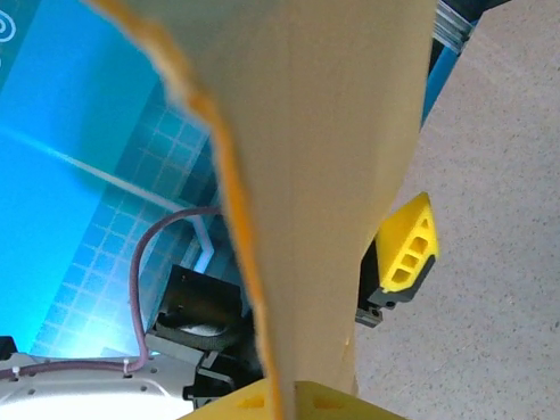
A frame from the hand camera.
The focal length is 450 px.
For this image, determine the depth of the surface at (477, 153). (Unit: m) 0.575 m.
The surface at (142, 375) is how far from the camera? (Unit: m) 0.370 m.
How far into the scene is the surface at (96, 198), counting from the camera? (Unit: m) 0.712 m.
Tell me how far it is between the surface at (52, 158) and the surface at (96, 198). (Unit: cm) 8.5 cm.
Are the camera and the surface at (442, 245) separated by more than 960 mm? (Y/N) N.
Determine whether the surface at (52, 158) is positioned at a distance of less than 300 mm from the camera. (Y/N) N.
